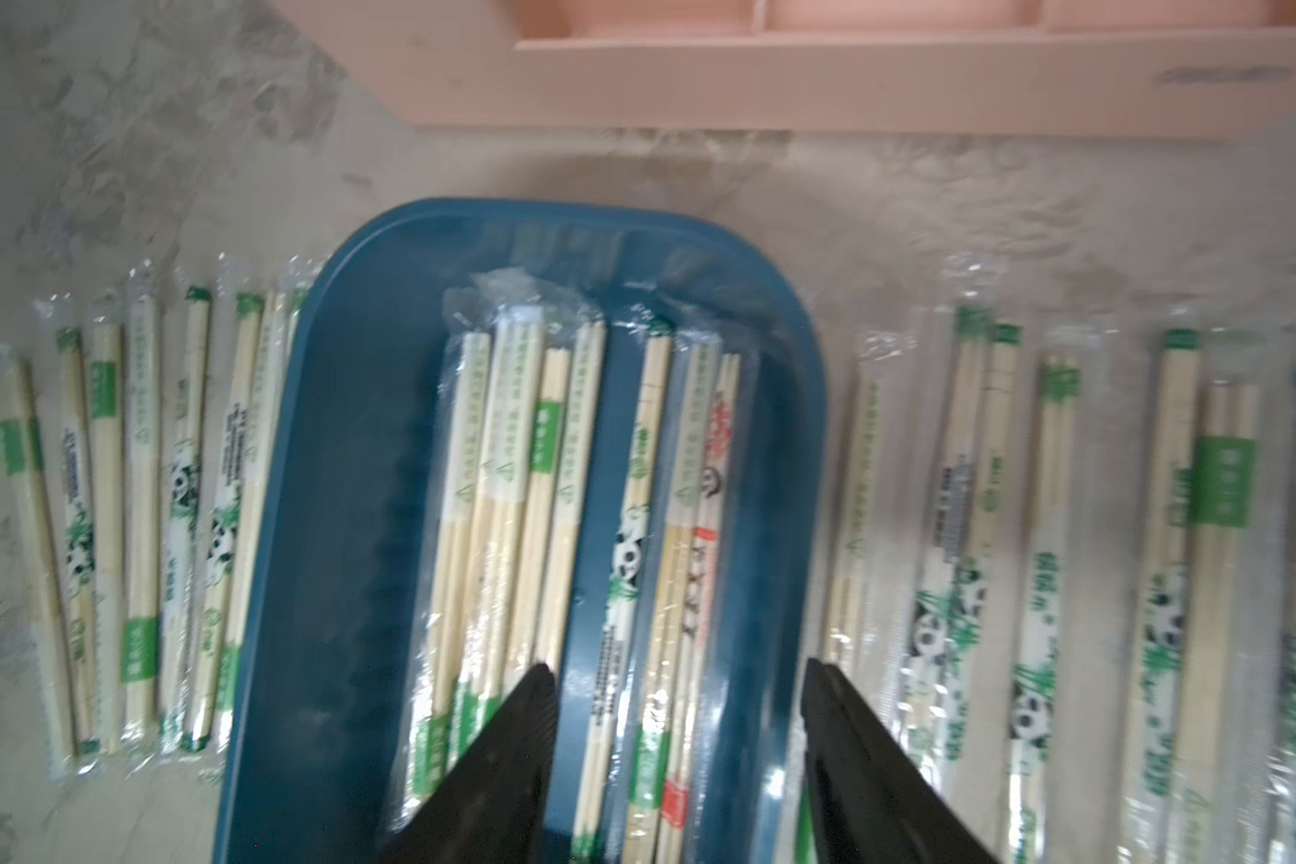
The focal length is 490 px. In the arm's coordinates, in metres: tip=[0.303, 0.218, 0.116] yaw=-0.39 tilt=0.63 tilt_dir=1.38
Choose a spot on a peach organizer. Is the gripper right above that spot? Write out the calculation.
Peach organizer: pixel (996, 67)
Spot straight below the gripper: (718, 609)
Gap right in the picture ≈ 0.088 m
Gap up in the picture ≈ 0.159 m
Picture right, in the arm's axes = (cos(yaw), sin(yaw)) = (cos(-0.39), sin(-0.39)) = (0.925, -0.380)
Picture up, in the arm's axes = (-sin(yaw), cos(yaw)) = (0.380, 0.925)
Move = gap right × picture right + gap up × picture up = 0.088 × (0.925, -0.380) + 0.159 × (0.380, 0.925) = (0.142, 0.114) m
New position = tip + move = (0.303, 0.218) + (0.142, 0.114) = (0.445, 0.332) m
Length of the move = √(0.142² + 0.114²) = 0.182 m
Lined up (within 0.02 m)? 0.182 ≥ 0.02, so no
